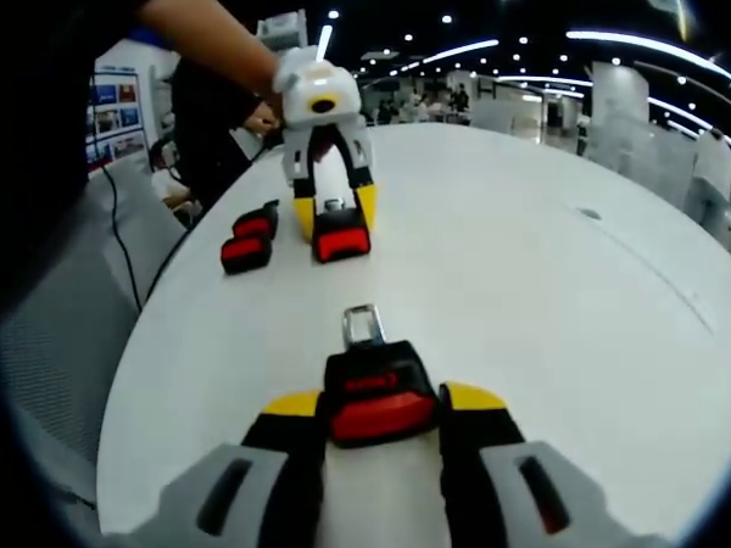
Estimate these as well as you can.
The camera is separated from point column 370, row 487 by 9 centimeters.
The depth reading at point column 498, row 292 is 18 centimeters.
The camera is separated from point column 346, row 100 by 20 centimeters.
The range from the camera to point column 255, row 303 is 20 centimeters.
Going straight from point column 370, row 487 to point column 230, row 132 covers 122 centimeters.
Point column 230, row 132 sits 88 centimeters from the camera.
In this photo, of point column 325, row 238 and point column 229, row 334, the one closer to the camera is point column 229, row 334.
